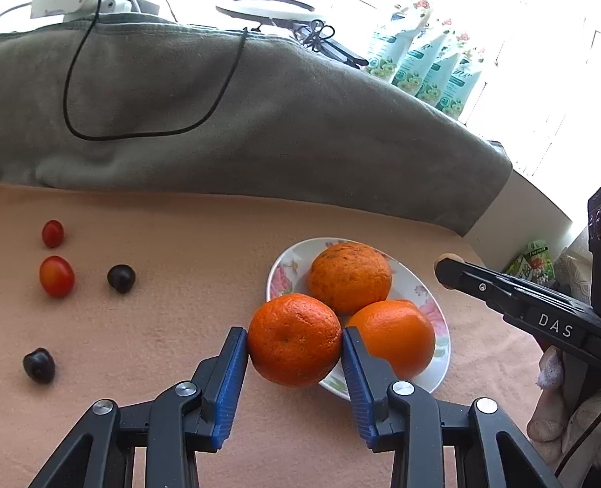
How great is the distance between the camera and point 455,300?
0.343 meters

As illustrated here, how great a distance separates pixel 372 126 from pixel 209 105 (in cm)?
18.1

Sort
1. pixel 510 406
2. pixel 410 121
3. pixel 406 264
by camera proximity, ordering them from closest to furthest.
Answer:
pixel 510 406
pixel 410 121
pixel 406 264

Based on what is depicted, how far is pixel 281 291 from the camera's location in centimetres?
23.0

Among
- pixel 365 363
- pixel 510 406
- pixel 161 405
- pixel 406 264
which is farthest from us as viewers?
pixel 406 264

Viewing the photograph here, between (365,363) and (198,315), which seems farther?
(198,315)

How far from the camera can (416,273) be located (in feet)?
1.162

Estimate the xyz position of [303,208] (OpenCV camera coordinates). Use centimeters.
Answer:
(0.4, -4.5, 36.1)

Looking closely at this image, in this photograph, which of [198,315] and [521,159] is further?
[521,159]

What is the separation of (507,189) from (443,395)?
0.475 m

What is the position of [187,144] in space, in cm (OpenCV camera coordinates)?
(-11.0, -9.9, 25.5)

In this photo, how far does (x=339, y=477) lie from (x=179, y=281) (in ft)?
0.652

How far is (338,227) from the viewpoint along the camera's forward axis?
14.20 inches

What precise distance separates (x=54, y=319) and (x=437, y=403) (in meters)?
0.246

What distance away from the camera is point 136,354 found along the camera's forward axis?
167mm

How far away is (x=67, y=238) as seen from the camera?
211 millimetres

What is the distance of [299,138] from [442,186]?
0.258 m

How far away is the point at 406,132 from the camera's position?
0.326 meters

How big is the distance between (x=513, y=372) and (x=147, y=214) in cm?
47.6

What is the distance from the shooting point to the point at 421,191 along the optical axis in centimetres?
41.0

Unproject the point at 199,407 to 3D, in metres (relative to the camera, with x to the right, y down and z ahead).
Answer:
(-0.029, 0.047, 0.070)

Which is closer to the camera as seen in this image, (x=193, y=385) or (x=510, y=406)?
(x=193, y=385)

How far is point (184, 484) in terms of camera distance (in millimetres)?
39
